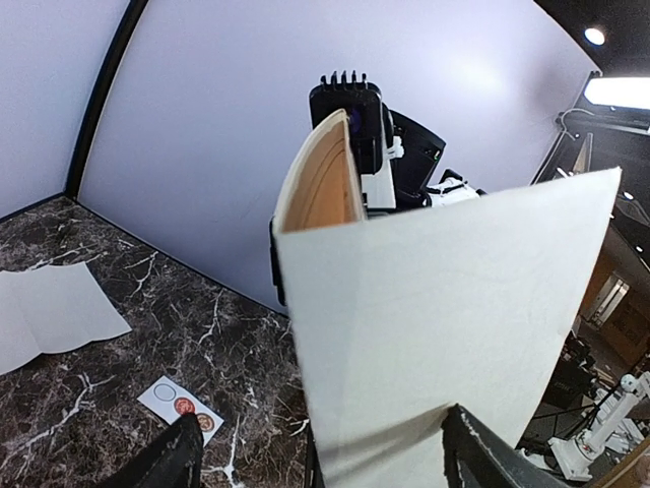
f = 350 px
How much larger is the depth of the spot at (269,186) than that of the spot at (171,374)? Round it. 0.27 meters
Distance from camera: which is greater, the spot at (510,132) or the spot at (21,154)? the spot at (510,132)
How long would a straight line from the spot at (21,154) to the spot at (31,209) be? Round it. 0.13 meters
